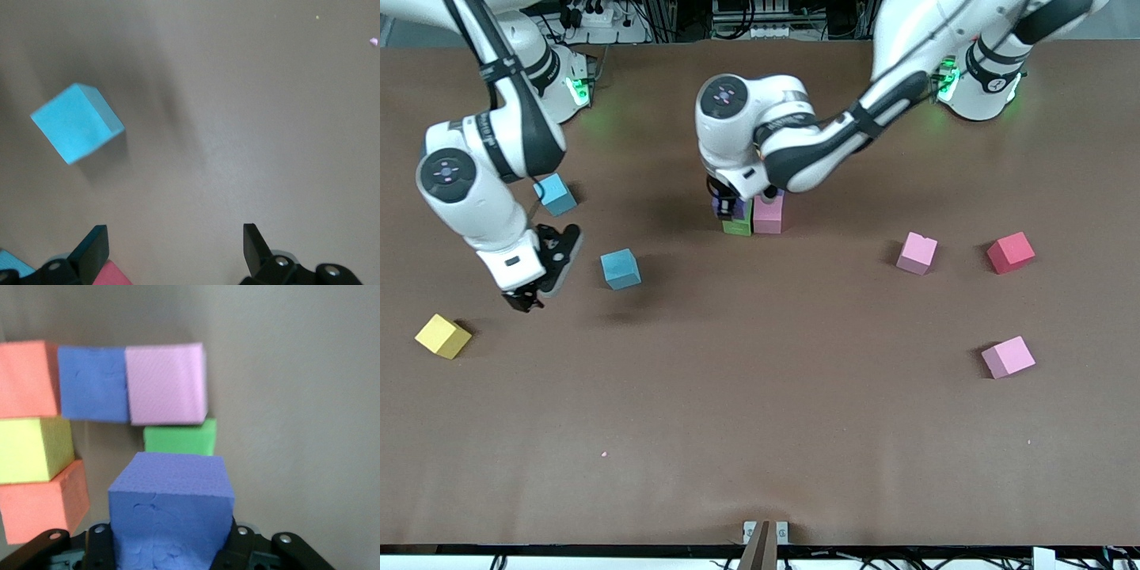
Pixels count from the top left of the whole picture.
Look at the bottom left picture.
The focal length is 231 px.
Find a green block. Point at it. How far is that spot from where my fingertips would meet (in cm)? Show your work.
Where the fingertips would meet: at (177, 516), depth ≈ 16.4 cm
Green block: at (181, 439), depth ≈ 18.8 cm
Ahead = object depth − fingertip depth = 18.8 − 16.4 = 2.4 cm
Right of the fingertips ≈ 0.2 cm
Down from the fingertips ≈ -5.4 cm
Total distance = √(ahead² + right² + down²) = √(2.4² + 0.2² + (-5.4)²) = 5.9 cm
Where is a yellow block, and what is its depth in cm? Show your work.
Location: (33, 448)
Opposite edges: (35, 417), (38, 482)
Span in pixels = √((38 − 35)² + (482 − 417)²) = 65 px
Actual span ≈ 6.0 cm
Depth = focal length × actual span ÷ span in pixels = 231 × 6.0 ÷ 65 = 21.3 cm
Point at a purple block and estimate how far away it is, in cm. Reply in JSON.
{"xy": [171, 514], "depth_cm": 10.6}
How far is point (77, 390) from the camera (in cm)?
19.2
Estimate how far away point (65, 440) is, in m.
0.24
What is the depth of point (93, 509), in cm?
28.1
